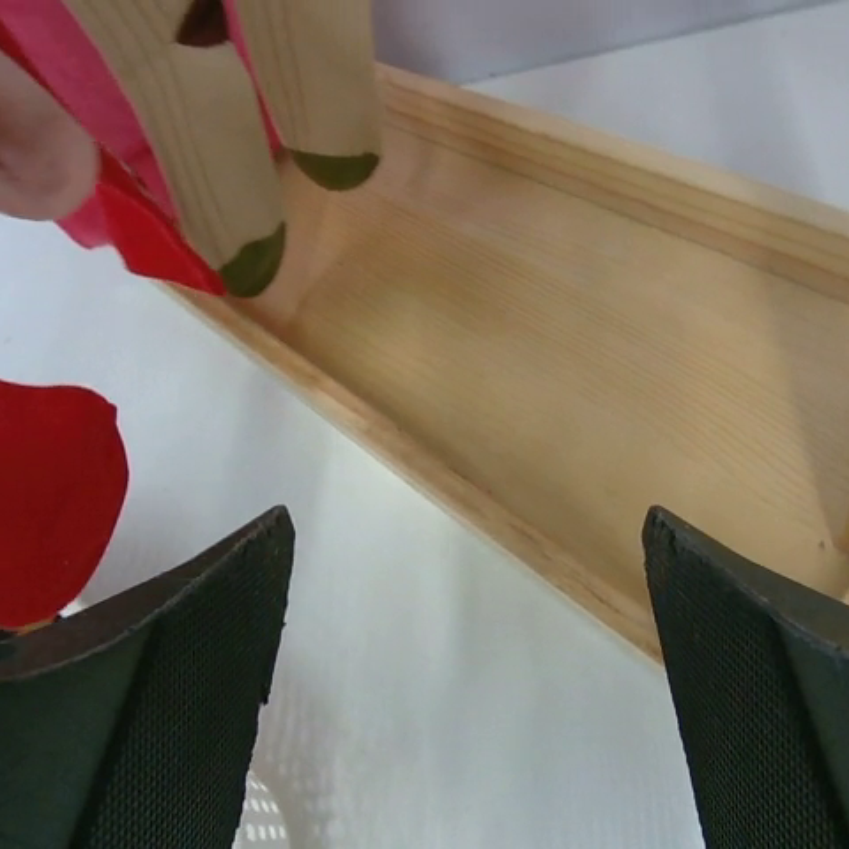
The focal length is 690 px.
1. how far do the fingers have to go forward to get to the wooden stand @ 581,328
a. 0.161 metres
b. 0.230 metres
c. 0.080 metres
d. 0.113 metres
b
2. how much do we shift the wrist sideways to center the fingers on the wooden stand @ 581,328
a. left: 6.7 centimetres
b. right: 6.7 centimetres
b
